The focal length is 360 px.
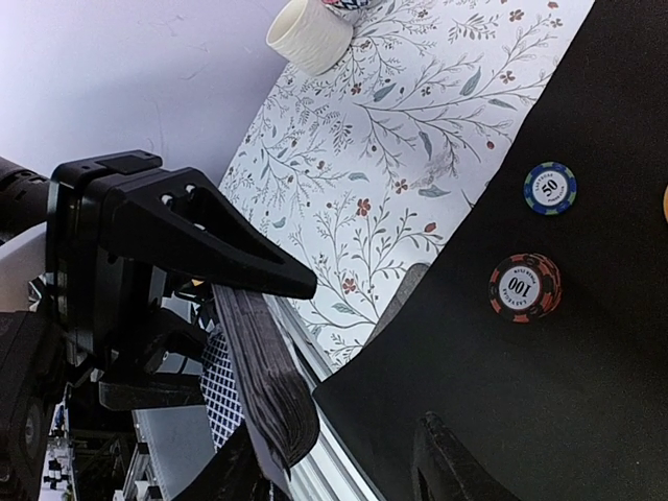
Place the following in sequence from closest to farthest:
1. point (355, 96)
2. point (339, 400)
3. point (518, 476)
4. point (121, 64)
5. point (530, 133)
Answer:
point (518, 476) < point (530, 133) < point (339, 400) < point (355, 96) < point (121, 64)

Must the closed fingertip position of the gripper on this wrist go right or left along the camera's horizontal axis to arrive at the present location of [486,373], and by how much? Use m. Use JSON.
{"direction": "right", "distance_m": 0.101}

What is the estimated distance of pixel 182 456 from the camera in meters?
0.502

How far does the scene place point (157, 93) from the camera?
533mm

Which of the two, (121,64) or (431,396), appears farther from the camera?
(121,64)

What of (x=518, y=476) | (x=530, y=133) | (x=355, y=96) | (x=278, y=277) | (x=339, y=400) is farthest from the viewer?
(x=355, y=96)

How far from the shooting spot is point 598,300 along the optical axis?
0.176 m

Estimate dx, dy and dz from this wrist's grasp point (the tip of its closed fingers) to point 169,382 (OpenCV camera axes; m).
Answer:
(-0.071, 0.004, 0.038)

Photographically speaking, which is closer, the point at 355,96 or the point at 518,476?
the point at 518,476

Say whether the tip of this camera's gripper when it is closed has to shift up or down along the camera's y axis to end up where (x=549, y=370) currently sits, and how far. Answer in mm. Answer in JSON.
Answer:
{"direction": "down", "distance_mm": 24}

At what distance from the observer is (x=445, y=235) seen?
27.2cm

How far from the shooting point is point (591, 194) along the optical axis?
0.193 meters

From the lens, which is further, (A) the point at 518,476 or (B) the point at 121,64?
(B) the point at 121,64

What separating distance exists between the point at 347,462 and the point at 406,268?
18.3cm

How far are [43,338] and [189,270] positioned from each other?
5.3 centimetres

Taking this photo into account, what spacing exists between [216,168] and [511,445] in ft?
2.168

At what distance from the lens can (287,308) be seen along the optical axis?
390mm

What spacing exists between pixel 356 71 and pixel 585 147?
301 mm

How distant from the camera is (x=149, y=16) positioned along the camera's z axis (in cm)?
45.0

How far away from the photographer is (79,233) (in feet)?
0.322

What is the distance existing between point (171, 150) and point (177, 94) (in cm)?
10.8

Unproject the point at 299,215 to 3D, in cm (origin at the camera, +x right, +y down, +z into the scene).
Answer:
(-4.4, -3.9, 41.7)

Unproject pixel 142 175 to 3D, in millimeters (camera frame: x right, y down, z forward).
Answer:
(-73, -27, 119)

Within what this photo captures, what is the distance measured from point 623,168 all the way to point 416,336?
19.5 cm

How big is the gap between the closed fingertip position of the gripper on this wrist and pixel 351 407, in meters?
0.188

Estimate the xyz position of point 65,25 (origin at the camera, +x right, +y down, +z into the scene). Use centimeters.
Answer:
(-44.0, -36.2, 38.0)

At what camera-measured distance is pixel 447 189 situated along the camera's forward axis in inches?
11.05
